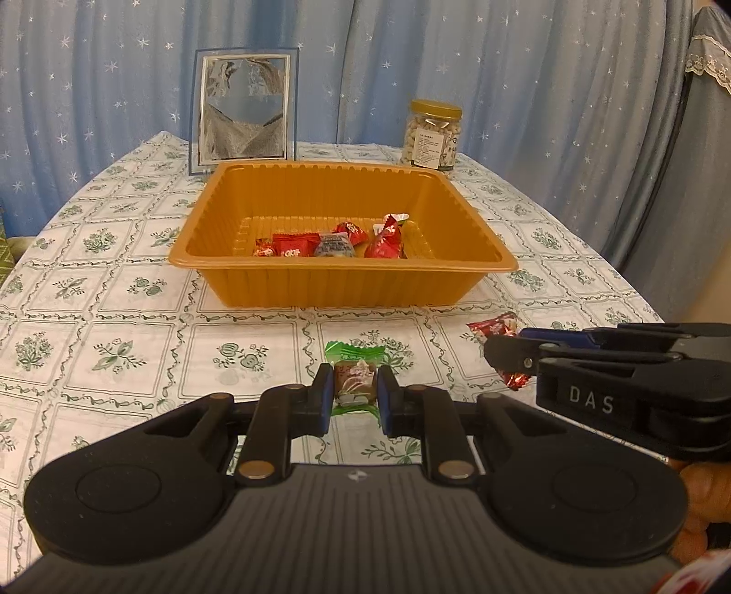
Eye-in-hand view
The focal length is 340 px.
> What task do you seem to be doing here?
Putting wrapped sweets into a tray.
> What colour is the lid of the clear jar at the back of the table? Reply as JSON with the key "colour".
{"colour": "yellow"}
> Check if the spot at pixel x=594, y=177 is closer to camera than the spot at pixel x=528, y=115. (Y/N)
N
> Say the depth of the spot at pixel x=357, y=199. Answer in cm.
40.8 centimetres
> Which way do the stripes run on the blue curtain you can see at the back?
No stripes; it has stars.
> How far from the camera would you say the orange tray at x=342, y=283 is? Answer in cm.
26.1 centimetres
> How distant is the spot at pixel x=357, y=199 from the orange tray at x=342, y=283? Answer in cm.
18.1 centimetres
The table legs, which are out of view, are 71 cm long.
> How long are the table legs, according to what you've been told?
The table legs are 71 cm long.
